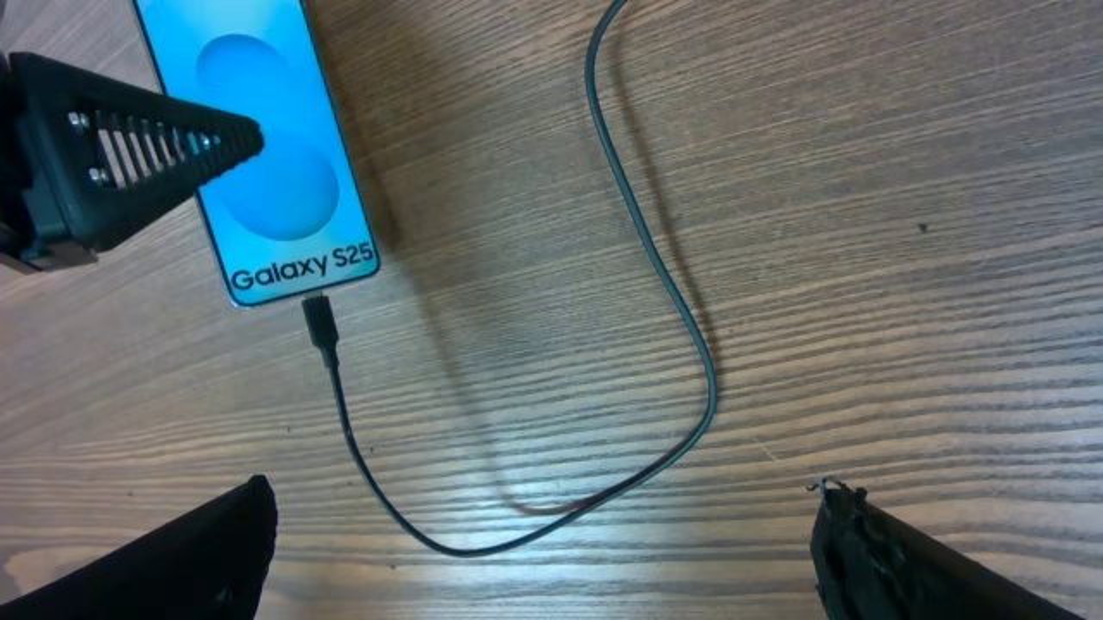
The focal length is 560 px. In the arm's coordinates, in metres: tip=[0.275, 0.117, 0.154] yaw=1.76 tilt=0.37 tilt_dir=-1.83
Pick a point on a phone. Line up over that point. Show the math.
Phone: pixel (231, 45)
Where the gripper would land: (671, 293)
Offset right in the picture ≈ -0.194 m
Offset up in the picture ≈ 0.105 m
Picture right, in the arm's axes = (cos(yaw), sin(yaw)) = (cos(1.76), sin(1.76)) = (-0.188, 0.982)
Picture up, in the arm's axes = (-sin(yaw), cos(yaw)) = (-0.982, -0.188)
Move = offset right × picture right + offset up × picture up = -0.194 × (-0.188, 0.982) + 0.105 × (-0.982, -0.188) = (-0.067, -0.210) m
Target = tip + move = (0.275, 0.117) + (-0.067, -0.210) = (0.208, -0.093) m
Length of the move = √((-0.067)² + (-0.210)²) = 0.220 m
Lined up before the move (within 0.02 m)? 0.220 ≥ 0.02, so no
